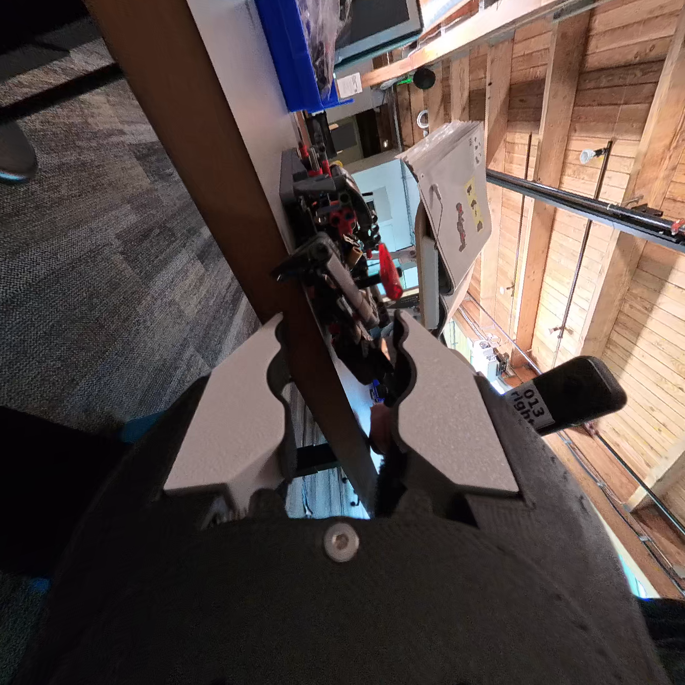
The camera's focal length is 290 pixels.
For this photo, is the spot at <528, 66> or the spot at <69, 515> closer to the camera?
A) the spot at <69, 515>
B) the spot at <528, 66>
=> A) the spot at <69, 515>
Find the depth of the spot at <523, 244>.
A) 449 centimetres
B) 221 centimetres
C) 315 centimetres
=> A) 449 centimetres
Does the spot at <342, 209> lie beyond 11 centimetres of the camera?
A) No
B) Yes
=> B) Yes
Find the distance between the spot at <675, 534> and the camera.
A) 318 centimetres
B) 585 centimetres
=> A) 318 centimetres
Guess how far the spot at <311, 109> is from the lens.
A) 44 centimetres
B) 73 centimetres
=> A) 44 centimetres
